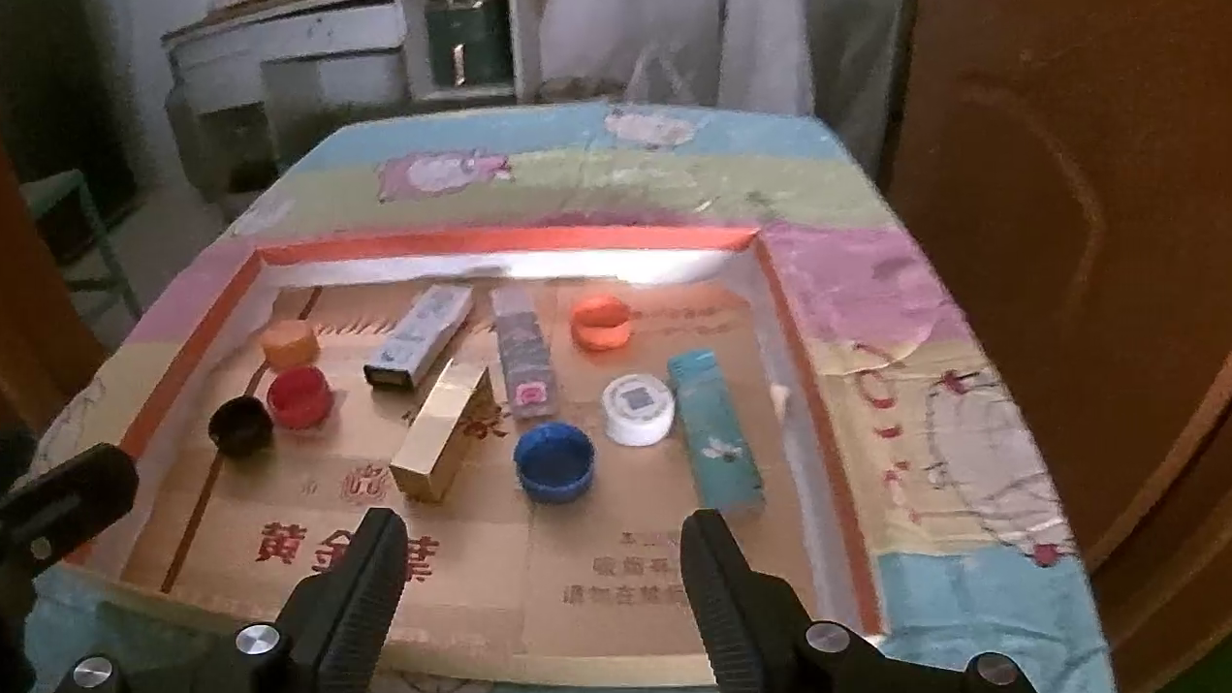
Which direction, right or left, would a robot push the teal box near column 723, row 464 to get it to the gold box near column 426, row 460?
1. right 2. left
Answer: 2
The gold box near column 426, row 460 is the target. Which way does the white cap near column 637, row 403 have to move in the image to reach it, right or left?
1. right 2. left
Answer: 2
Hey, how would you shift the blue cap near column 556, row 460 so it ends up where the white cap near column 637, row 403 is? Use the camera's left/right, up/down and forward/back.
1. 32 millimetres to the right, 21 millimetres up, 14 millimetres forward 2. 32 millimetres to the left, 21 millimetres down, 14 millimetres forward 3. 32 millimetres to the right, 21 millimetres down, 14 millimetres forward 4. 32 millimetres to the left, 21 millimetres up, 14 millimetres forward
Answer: 1
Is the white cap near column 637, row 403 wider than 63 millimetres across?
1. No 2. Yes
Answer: 1
